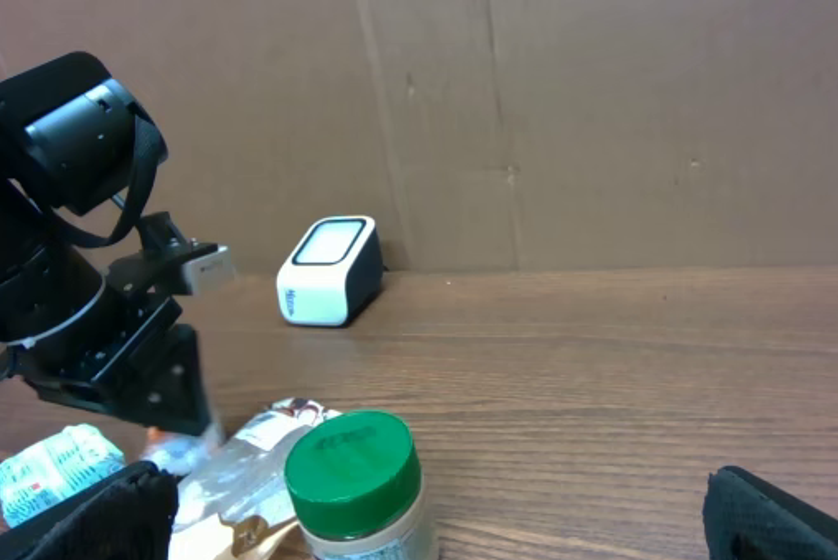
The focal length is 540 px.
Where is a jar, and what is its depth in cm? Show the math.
Pixel: (353, 471)
Opposite edges: (302, 526), (424, 491)
Size in pixels = √((424 - 302)² + (526 - 491)²) = 127 px
True size ≈ 6.0 cm
Distance from the camera = focal length × true size / size in pixels = 540 × 6.0 / 127 = 25.5 cm
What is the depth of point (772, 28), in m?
0.469
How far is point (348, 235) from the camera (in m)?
0.611
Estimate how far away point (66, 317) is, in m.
0.283
